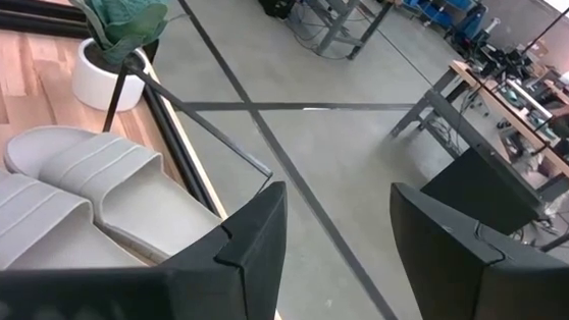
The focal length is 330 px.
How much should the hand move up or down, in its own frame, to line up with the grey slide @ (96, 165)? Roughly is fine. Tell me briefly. It's 92 mm down in the gripper's frame.
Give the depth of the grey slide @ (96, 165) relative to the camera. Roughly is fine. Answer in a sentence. The grey slide @ (96, 165) lies at roughly 344 mm from the camera.
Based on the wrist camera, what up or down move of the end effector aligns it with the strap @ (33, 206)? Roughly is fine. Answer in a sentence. Seen from the wrist camera, the strap @ (33, 206) sits off the gripper axis vertically, at 100 mm down.
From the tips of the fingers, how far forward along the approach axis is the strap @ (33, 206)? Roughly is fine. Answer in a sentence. Only counting the approach direction, the strap @ (33, 206) is forward of the fingertip plane by 151 mm.
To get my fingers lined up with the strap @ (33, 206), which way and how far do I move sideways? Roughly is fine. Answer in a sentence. Compared with the fingertips, the strap @ (33, 206) sits off to the side by 256 mm left.
